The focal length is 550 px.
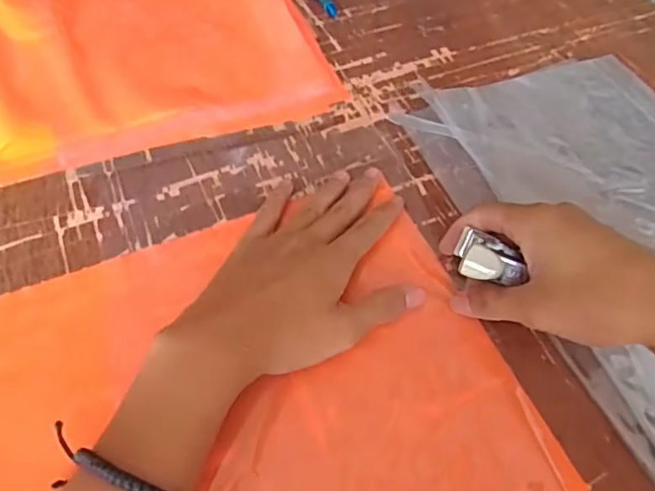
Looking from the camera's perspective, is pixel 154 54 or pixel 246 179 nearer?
pixel 246 179

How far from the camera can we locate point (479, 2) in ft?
1.76

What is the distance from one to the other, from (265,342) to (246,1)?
372 mm

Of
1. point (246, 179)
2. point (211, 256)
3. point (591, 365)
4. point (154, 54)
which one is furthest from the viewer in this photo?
point (154, 54)

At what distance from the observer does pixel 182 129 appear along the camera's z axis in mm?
429

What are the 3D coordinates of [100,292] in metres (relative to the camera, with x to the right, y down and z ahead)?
(-0.139, 0.029, 0.347)

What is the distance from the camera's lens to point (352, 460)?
0.29 metres

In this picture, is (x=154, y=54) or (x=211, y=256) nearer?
(x=211, y=256)

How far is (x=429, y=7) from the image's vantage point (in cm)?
53.3

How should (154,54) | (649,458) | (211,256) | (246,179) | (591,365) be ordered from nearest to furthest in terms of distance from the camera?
1. (649,458)
2. (591,365)
3. (211,256)
4. (246,179)
5. (154,54)

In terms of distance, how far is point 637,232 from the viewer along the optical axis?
0.37 m

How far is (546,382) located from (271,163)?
0.795 feet

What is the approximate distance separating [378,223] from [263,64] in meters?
0.20

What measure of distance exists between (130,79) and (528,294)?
1.170ft

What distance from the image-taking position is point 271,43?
49.2cm

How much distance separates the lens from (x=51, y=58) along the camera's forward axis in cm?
46.1

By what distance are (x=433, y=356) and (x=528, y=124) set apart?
22.4cm

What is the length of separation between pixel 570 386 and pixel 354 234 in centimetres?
15.8

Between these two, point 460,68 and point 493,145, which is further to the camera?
point 460,68

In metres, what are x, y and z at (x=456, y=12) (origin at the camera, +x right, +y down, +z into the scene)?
(0.128, -0.231, 0.529)

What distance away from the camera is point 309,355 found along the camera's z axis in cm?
29.3

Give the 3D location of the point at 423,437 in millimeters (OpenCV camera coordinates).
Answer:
(52, 104, 296)

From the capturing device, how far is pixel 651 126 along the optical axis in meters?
0.43
